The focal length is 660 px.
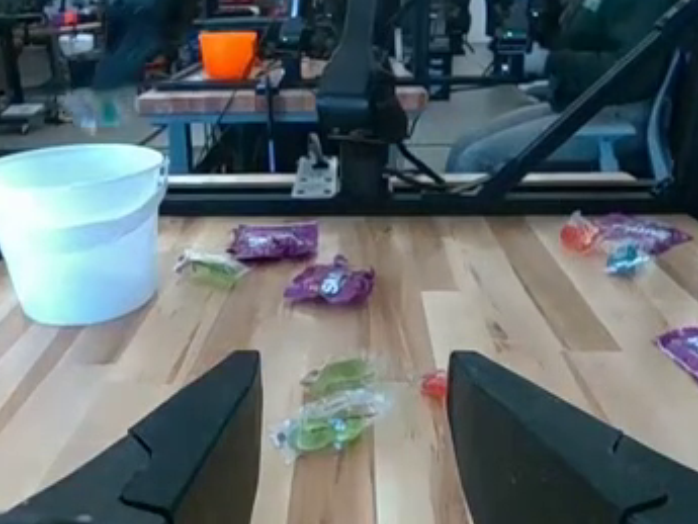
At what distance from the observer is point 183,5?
0.483 metres

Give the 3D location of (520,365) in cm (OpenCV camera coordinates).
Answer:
(11.5, 7.0, 45.2)

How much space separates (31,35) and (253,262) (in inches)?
176.44

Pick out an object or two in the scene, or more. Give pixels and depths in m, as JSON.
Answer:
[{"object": "table", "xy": [381, 326], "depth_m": 0.504}]

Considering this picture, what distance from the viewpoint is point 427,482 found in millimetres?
343

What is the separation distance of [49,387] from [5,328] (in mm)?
108

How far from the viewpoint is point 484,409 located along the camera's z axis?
9.0 centimetres

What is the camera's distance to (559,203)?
74.9cm

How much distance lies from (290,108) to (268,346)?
4.391 feet

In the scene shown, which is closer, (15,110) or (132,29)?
(132,29)

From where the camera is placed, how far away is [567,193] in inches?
29.94

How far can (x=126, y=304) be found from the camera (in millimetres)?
514

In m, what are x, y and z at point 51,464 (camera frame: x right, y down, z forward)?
(-0.165, 0.112, 0.349)

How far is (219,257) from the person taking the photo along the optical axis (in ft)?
2.003

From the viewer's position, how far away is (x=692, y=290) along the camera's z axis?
22.20 inches

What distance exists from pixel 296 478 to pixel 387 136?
458mm

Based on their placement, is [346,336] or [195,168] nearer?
[346,336]

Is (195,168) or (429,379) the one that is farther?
(195,168)
